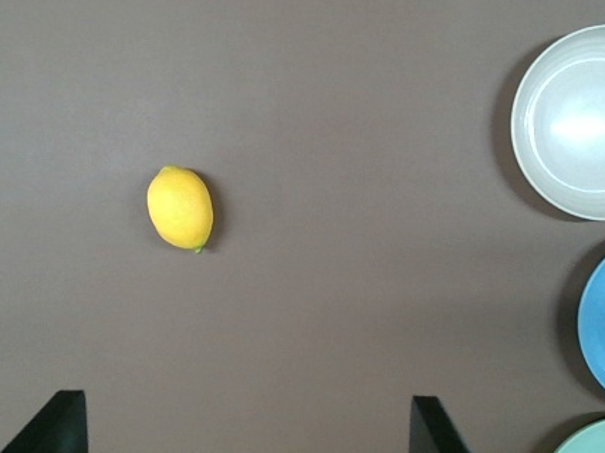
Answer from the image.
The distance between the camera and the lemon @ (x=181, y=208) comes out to 0.546 m.
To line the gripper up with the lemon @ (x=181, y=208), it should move 0.093 m left and 0.035 m up.
